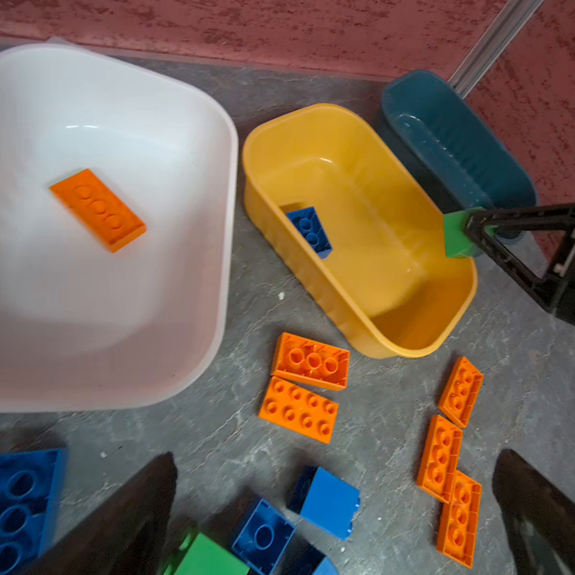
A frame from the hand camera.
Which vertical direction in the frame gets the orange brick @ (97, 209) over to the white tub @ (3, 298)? down
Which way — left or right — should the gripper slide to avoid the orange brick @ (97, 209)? right
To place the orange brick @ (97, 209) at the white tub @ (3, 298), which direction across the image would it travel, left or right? left
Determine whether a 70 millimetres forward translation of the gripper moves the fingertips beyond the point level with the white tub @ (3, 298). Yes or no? No.
